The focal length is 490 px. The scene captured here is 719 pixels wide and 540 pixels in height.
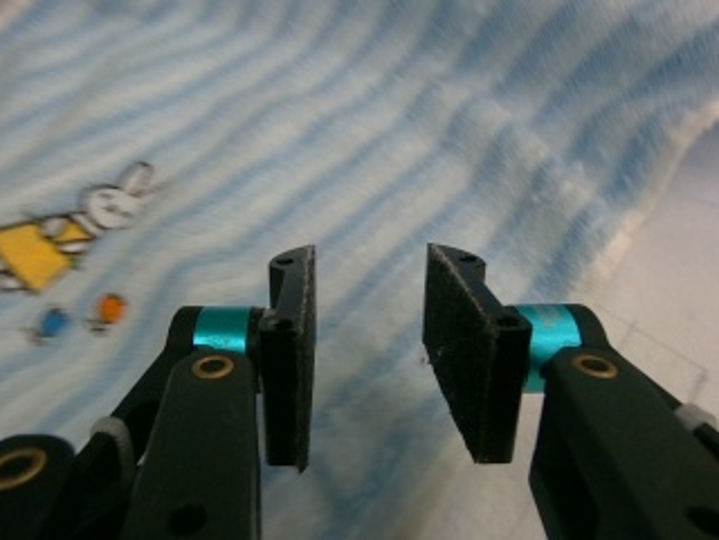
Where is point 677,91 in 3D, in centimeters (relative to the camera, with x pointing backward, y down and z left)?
(-18.2, -6.3, -11.2)

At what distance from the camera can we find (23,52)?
0.200 meters

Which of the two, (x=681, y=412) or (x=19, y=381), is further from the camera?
(x=19, y=381)

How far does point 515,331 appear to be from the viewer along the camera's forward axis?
0.073 meters

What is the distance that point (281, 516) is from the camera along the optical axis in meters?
0.107

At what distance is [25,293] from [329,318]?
8.8 cm

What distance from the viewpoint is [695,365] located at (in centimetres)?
13.8

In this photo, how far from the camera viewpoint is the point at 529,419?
106 mm

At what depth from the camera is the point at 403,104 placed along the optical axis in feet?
0.629

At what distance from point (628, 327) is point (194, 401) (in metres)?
0.128

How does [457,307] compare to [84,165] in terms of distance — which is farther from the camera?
[84,165]

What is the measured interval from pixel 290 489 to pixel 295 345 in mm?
55

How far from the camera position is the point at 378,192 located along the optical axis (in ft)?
0.541

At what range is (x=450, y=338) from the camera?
0.298ft

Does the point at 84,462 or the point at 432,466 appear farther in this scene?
the point at 432,466

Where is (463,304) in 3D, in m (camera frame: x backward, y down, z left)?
(-0.084, 0.006, -0.017)

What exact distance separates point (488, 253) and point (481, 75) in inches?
3.48
